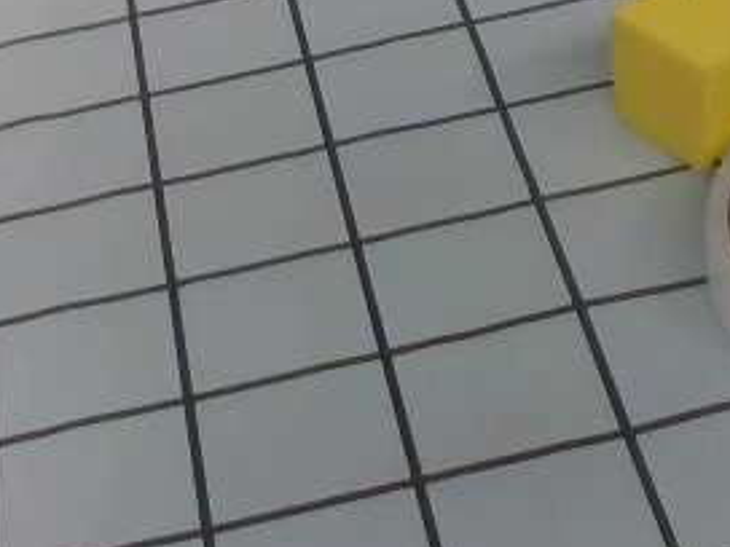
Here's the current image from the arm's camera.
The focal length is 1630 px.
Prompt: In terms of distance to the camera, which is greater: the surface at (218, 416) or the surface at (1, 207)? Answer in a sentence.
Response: Of the surface at (218, 416) and the surface at (1, 207), the one with the larger depth is the surface at (1, 207).

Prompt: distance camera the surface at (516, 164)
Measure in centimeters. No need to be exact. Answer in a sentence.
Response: The estimated depth of the surface at (516, 164) from the camera is 46 centimeters.

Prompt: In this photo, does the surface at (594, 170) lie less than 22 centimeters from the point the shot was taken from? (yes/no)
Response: No

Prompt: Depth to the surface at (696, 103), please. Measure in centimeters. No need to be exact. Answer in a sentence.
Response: From where the picture was taken, the surface at (696, 103) is about 43 centimeters away.

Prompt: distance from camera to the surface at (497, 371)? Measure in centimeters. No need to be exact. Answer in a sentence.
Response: Seen from the camera, the surface at (497, 371) lies at a depth of 40 centimeters.

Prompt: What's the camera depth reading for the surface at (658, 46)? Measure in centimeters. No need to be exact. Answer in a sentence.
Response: From the lens, the surface at (658, 46) is about 43 centimeters away.

